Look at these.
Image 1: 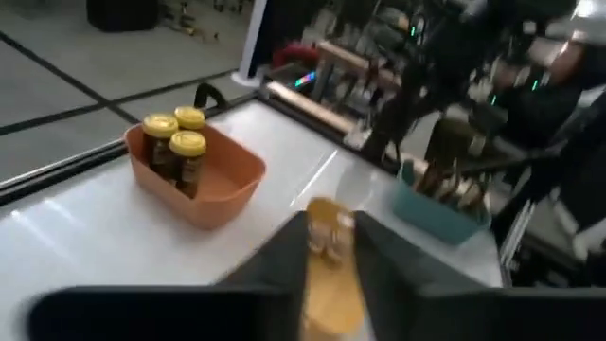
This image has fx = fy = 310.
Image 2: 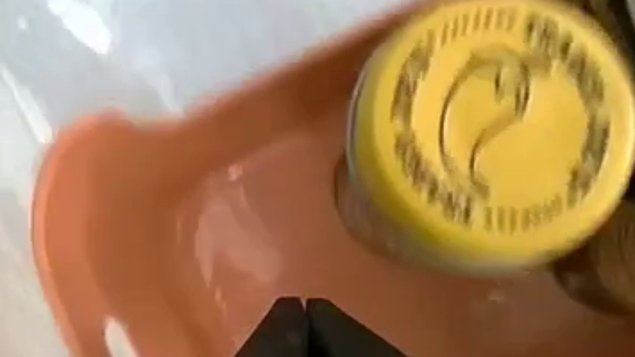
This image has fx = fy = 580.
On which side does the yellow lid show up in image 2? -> right
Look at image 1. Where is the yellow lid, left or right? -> left
